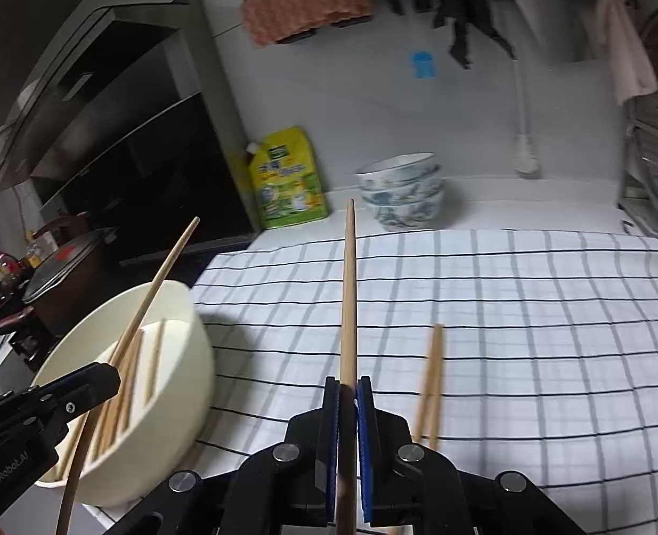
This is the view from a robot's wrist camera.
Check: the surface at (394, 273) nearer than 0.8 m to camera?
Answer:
Yes.
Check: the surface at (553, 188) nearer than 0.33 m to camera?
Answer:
No.
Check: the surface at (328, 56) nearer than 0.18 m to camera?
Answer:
No.
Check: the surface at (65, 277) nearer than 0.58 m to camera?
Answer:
Yes.
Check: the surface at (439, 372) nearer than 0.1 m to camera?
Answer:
No.
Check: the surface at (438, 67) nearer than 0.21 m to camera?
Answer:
No.
